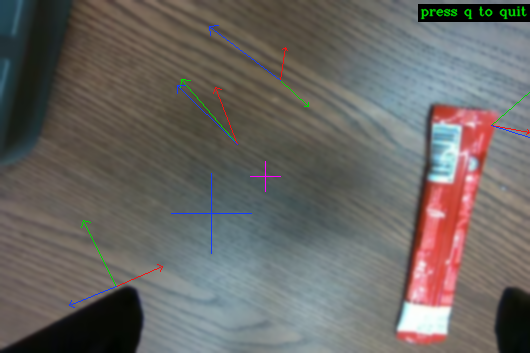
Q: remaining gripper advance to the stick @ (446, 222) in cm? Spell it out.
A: Ten centimetres
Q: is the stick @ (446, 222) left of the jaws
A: No
